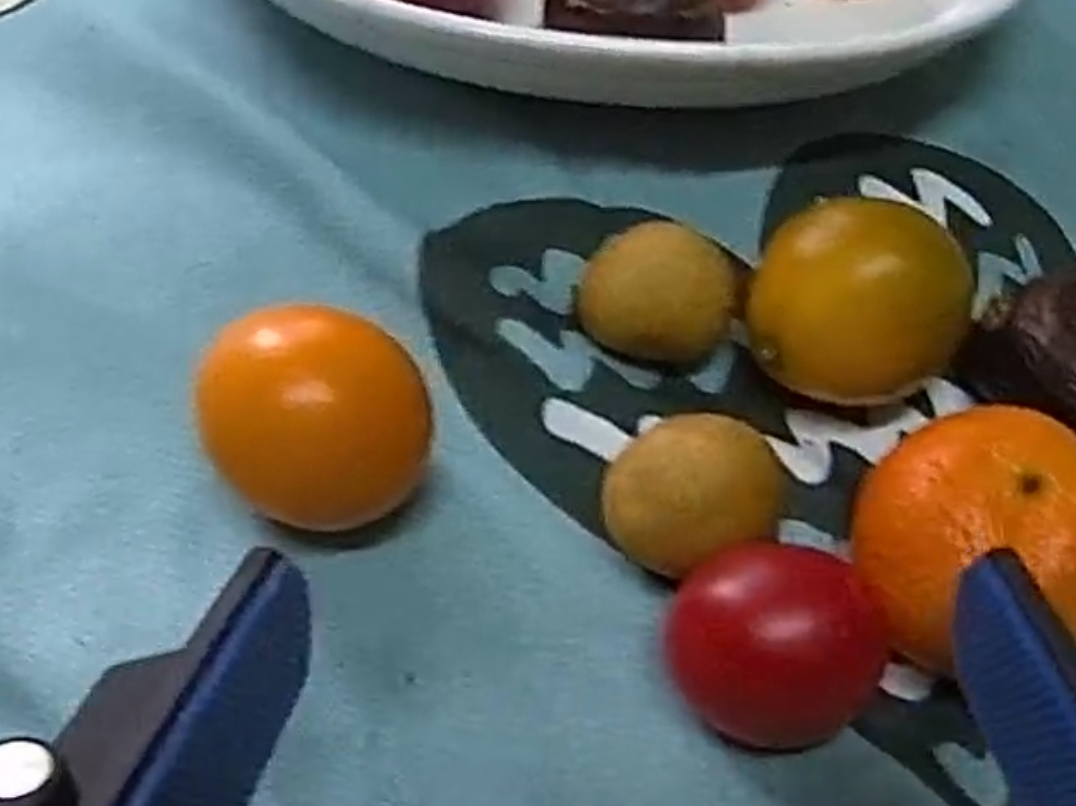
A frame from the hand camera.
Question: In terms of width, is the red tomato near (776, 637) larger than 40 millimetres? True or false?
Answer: False.

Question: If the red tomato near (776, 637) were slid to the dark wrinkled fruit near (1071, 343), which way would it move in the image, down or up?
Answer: up

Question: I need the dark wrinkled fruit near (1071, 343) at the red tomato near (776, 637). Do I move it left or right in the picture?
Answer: left

